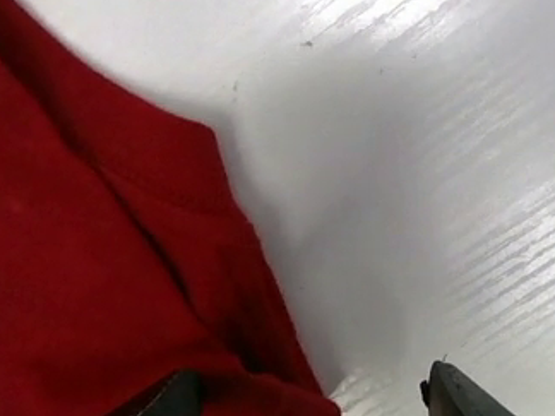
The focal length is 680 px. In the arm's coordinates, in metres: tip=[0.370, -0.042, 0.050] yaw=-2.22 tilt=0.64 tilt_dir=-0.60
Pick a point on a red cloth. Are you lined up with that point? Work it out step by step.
Red cloth: at (19, 242)
Spot straight below the gripper: (320, 348)
Gap right in the image ≈ -0.069 m
Gap up in the image ≈ 0.029 m
Image right, in the arm's axes = (cos(yaw), sin(yaw)) = (cos(-2.22), sin(-2.22)) = (-0.605, -0.797)
Image up, in the arm's axes = (-sin(yaw), cos(yaw)) = (0.797, -0.605)
Move = gap right · image right + gap up · image up = -0.069 · (-0.605, -0.797) + 0.029 · (0.797, -0.605) = (0.065, 0.037) m
Goal = tip + move = (0.370, -0.042) + (0.065, 0.037) = (0.435, -0.005) m
Distance to move = √(0.065² + 0.037²) = 0.075 m
Lined up (within 0.02 m)? 0.075 ≥ 0.02, so no
